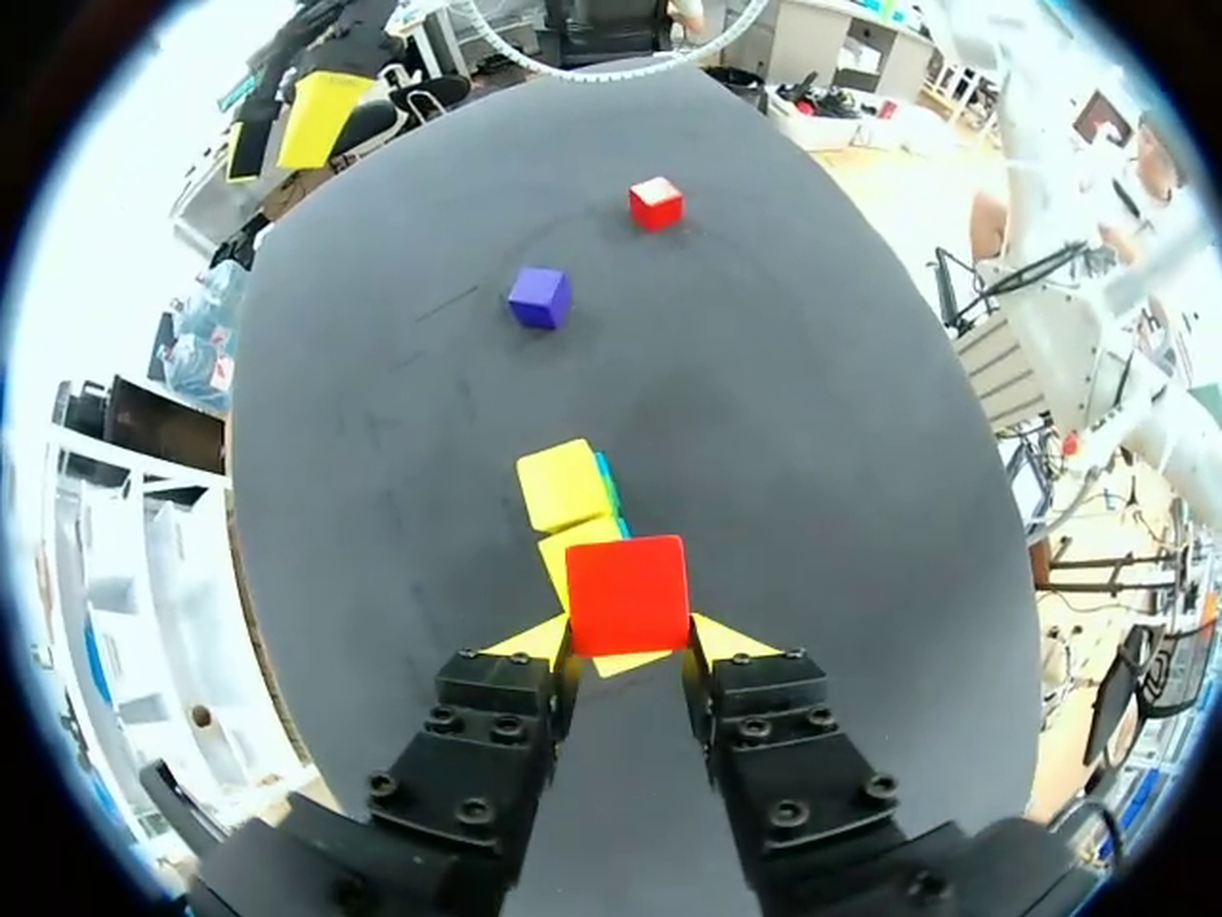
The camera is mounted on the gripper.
Query: How broad is the yellow cube located at column 562, row 482? Give it in metres. Use a full sentence.
Result: Edge to edge, the yellow cube located at column 562, row 482 spans 0.032 m.
Query: For my lab report, what is the width of the red cube located at column 625, row 583? Give it in metres. Use a full sentence.
Result: Edge to edge, the red cube located at column 625, row 583 spans 0.032 m.
Query: Which one is deeper in the image, the purple cube located at column 541, row 297 or the red cube located at column 625, row 583? Use a full sentence.
Result: Of the red cube located at column 625, row 583 and the purple cube located at column 541, row 297, the one sitting further away is the purple cube.
